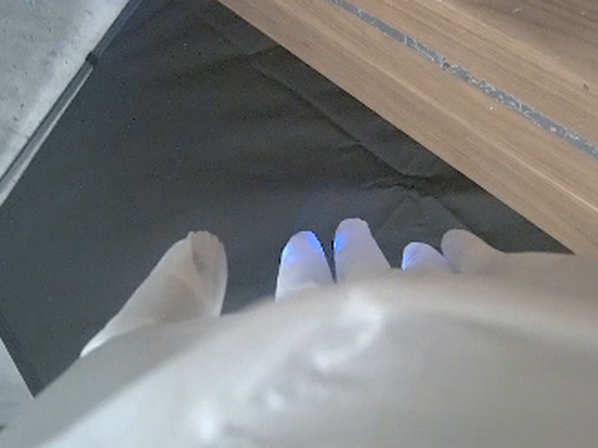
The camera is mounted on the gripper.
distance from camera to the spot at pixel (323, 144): 68cm.
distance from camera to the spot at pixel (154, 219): 82cm.
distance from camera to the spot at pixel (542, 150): 34cm.
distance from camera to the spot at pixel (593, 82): 23cm.
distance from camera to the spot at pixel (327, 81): 70cm.
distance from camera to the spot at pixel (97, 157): 92cm.
